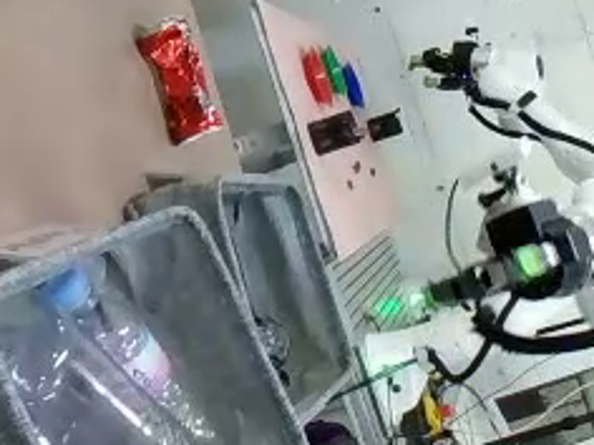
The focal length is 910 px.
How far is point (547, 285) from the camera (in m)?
0.815
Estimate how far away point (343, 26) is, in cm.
319.1
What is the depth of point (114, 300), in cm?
64.8
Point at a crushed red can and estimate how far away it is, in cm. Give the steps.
Position in the image: (164, 43)
Edge pixels: (158, 22), (199, 136)
Span in pixels = sqrt((199 - 158)^2 + (136 - 22)^2) = 121 px
Actual span ≈ 12.2 cm
Distance = focal length * actual span / span in pixels = 910 * 12.2 / 121 = 91.8 cm
